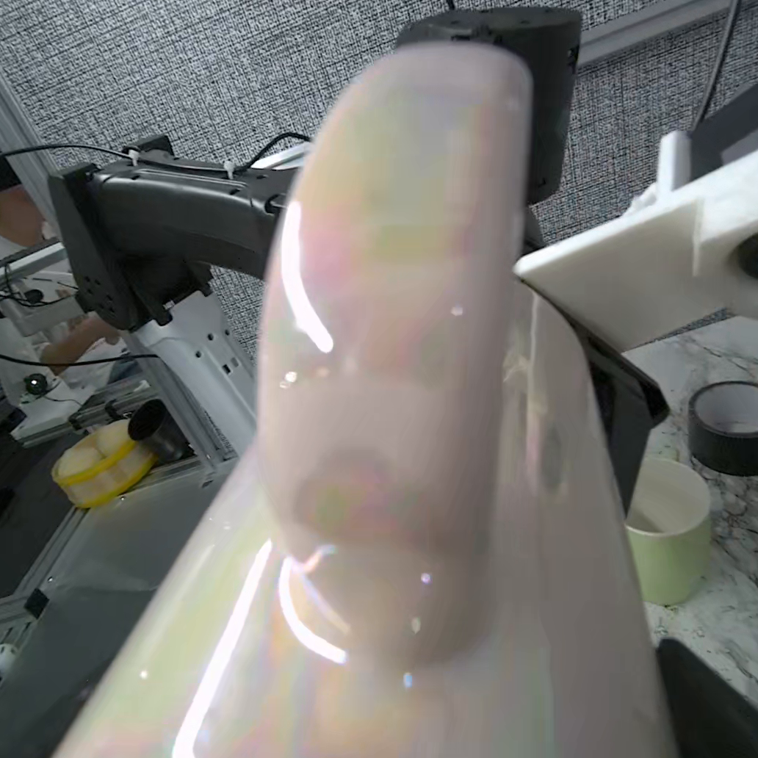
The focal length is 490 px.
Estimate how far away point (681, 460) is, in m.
0.558
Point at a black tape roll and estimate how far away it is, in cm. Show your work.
Position in the image: (741, 414)
Endpoints: (740, 381), (740, 475)
Apparent span = 475 - 381 = 94 px
Real span ≈ 10.6 cm
Depth = focal length * real span / apparent span = 490 * 10.6 / 94 = 55.3 cm
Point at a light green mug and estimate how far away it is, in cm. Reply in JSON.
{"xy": [678, 561], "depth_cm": 40.3}
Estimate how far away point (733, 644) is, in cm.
39.8
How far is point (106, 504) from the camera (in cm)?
86.8
